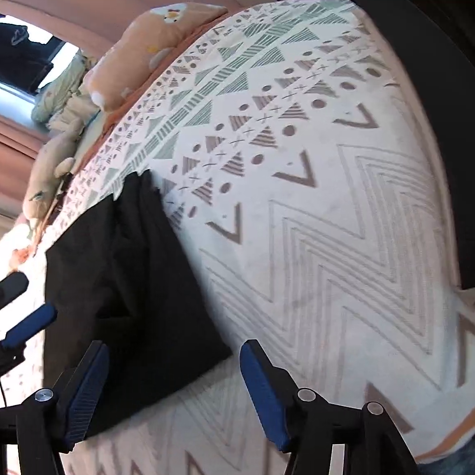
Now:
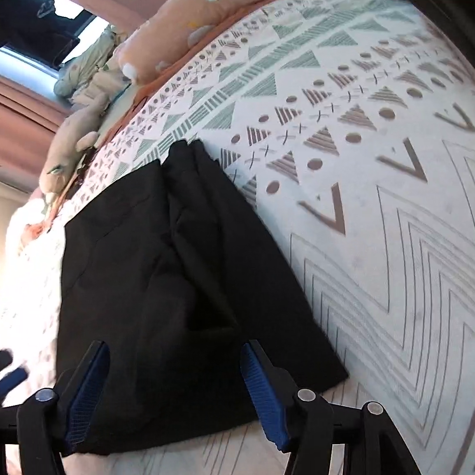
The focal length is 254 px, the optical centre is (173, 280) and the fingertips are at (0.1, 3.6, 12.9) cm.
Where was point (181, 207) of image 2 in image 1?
[121, 236]
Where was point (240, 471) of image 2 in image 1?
[176, 436]
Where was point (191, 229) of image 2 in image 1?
[125, 255]
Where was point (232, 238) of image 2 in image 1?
[156, 258]
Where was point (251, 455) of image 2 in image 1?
[181, 421]
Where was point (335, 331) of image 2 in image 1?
[225, 321]
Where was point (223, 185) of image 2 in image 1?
[158, 214]
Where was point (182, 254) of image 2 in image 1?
[115, 274]
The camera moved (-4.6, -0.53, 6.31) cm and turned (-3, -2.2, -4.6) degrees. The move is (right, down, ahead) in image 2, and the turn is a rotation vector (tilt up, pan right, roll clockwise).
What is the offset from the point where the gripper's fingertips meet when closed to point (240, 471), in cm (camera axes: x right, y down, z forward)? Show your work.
In image 1: (176, 436)
Lens distortion: too large to triangulate
Depth ≈ 13.0 cm
Right of the camera ≈ 4.5 cm
Down from the camera ≈ 12.8 cm
From the fingertips = (right, down, depth) - fingertips = (4.5, 12.8, 13.0) - (0.1, 3.6, 12.9) = (4.4, 9.2, 0.1) cm
Would the fingertips close on that exact spot? no
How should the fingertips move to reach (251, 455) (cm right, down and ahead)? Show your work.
In image 1: (181, 421)
Lens distortion: too large to triangulate
Depth ≈ 13.1 cm
Right of the camera ≈ 5.1 cm
Down from the camera ≈ 11.4 cm
From the fingertips = (right, down, depth) - fingertips = (5.1, 11.4, 13.1) - (0.1, 3.6, 12.9) = (5.0, 7.8, 0.2) cm
Would the fingertips close on that exact spot? no
